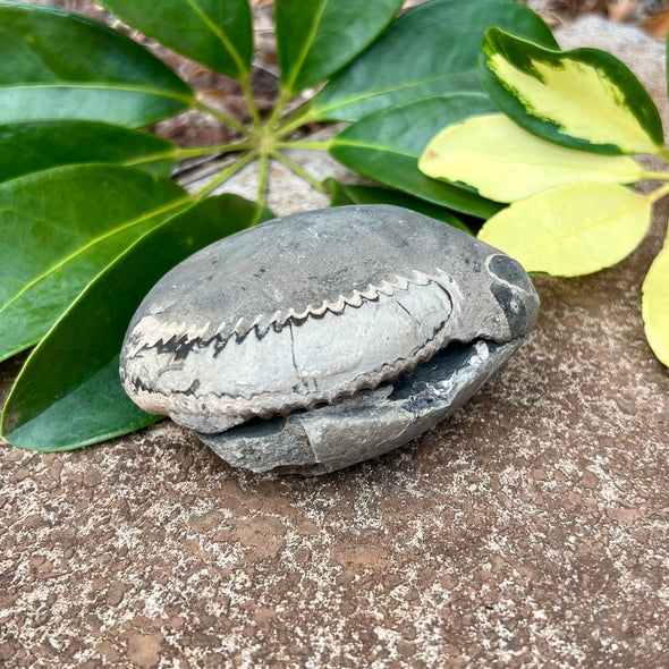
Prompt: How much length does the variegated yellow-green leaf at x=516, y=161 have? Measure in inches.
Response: Approximately 2.6 inches

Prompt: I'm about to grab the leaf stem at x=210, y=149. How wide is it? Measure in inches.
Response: Approximately 0.1 inches

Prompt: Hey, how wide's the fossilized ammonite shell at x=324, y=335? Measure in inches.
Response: Approximately 2.5 inches

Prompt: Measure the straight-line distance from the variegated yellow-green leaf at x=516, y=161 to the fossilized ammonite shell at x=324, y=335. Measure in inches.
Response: Approximately 4.0 inches

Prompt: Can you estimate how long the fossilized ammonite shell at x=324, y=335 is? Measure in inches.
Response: Approximately 4.1 inches

